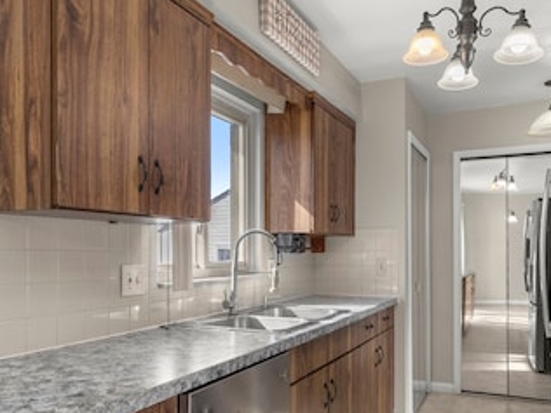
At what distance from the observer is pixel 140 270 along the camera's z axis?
2019 mm

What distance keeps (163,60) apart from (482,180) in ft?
10.9

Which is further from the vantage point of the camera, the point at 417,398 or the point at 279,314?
the point at 417,398

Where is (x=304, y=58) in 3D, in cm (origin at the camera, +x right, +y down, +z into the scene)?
(16, -78, 280)

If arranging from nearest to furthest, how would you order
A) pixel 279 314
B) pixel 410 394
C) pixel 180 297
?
pixel 180 297
pixel 279 314
pixel 410 394

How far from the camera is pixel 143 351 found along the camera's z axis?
1623mm

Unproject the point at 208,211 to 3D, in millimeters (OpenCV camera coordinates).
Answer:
(-254, 27, 1973)

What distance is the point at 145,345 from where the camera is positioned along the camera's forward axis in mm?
1712

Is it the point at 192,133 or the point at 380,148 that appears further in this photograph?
the point at 380,148

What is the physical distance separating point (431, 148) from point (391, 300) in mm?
1748

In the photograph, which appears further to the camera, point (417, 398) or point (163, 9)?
point (417, 398)

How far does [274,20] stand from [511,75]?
6.57ft

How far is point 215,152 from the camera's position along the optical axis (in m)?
2.92

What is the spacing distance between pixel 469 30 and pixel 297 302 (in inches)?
72.3

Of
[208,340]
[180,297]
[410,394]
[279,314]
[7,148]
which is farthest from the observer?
[410,394]

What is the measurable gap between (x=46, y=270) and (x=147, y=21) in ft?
2.86

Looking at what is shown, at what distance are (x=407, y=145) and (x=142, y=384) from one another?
2.89m

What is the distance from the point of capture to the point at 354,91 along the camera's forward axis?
146 inches

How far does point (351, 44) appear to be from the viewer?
10.4ft

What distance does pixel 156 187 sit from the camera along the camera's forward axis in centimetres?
172

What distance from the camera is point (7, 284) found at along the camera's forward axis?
154 cm

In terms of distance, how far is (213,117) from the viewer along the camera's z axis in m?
2.90

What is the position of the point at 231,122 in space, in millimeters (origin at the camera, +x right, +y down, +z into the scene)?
(-254, -481, 3069)
